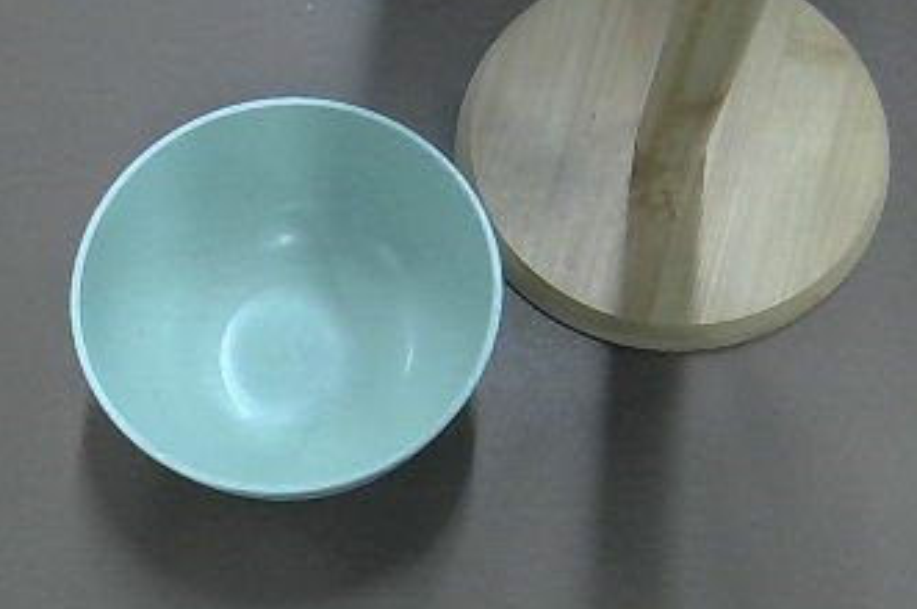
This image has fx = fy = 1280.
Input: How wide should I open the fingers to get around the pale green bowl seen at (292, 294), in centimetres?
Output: ~13.1 centimetres.
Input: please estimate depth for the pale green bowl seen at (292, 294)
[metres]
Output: ~0.442 metres.
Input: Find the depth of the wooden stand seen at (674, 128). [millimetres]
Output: ~421 millimetres.
